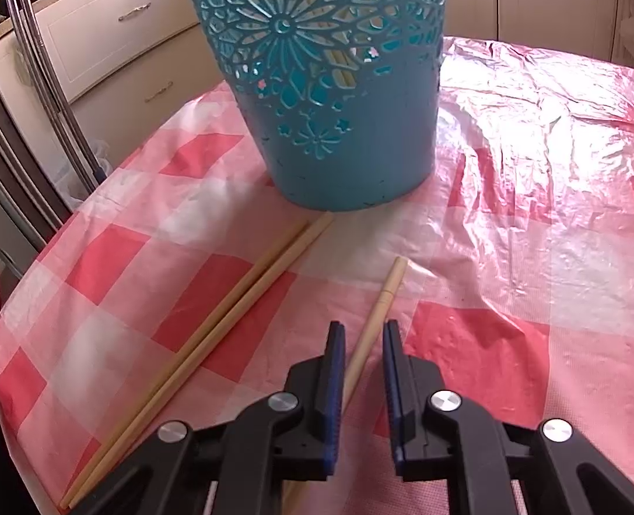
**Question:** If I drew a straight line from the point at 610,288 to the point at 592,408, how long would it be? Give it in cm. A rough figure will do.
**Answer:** 6cm

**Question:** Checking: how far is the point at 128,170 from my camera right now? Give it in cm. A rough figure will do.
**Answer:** 28cm

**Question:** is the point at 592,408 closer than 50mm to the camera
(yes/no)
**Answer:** no

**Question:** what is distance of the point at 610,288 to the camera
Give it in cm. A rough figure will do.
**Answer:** 11cm

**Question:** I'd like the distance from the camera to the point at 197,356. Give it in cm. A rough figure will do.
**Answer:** 14cm

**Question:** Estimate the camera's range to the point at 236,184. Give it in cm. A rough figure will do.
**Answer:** 22cm

